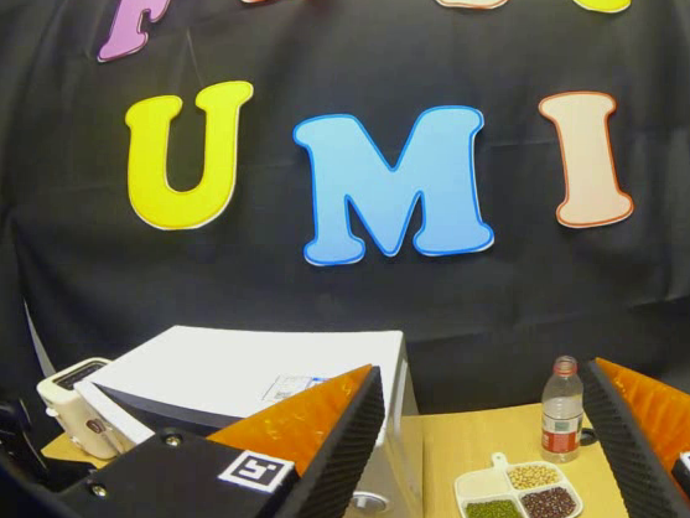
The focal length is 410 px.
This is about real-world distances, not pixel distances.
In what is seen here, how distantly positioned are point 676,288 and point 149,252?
3.510 ft

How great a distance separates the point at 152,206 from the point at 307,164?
33.8cm

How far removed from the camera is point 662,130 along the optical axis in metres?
0.557

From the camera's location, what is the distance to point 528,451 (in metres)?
0.516

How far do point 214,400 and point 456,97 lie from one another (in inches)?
25.93

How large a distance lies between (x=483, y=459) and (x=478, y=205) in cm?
49.5

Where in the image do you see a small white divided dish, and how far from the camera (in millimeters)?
(519, 497), 413 millimeters

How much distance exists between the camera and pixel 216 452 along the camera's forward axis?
8.9cm

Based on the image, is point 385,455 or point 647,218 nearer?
point 385,455

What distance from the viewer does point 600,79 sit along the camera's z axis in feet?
1.891

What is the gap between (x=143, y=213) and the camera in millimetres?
731

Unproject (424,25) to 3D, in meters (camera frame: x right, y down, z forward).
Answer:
(0.120, -0.499, 0.621)

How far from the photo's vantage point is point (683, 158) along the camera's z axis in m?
0.544

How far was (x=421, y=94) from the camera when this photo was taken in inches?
25.37

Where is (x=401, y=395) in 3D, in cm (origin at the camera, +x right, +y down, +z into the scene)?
(5.9, 19.4, 46.5)

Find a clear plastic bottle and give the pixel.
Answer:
[561,409]

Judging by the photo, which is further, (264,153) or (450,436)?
(264,153)

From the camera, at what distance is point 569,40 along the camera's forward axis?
1.889ft
